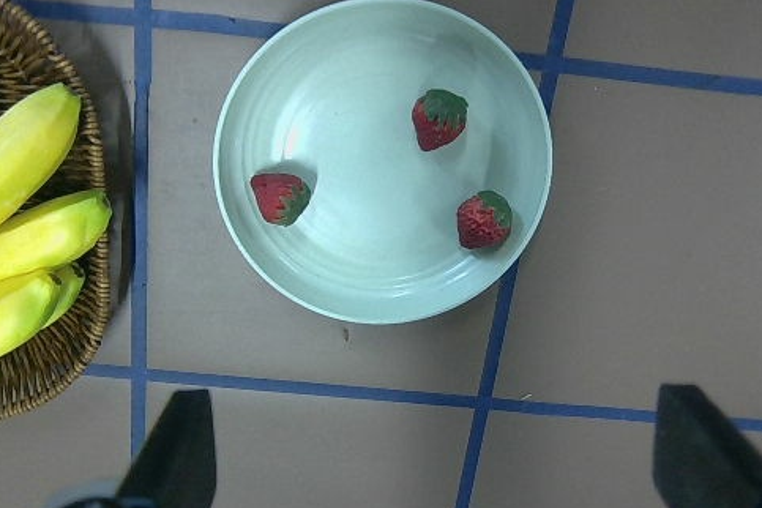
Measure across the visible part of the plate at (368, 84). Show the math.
Physical size ~ 19.6 cm
Edge pixels: (213, 160), (551, 160)
Size in the image = 551 - 213 = 338 px
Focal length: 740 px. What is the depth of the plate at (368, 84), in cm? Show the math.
Distance from the camera = focal length * physical size / size in the image = 740 * 19.6 / 338 = 42.9 cm
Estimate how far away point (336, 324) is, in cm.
49.7
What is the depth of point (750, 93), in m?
0.449
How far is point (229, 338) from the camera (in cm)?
49.8
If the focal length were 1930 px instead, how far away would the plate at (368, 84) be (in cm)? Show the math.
Distance from the camera = focal length * physical size / size in the image = 1930 * 19.6 / 338 = 111.9 cm
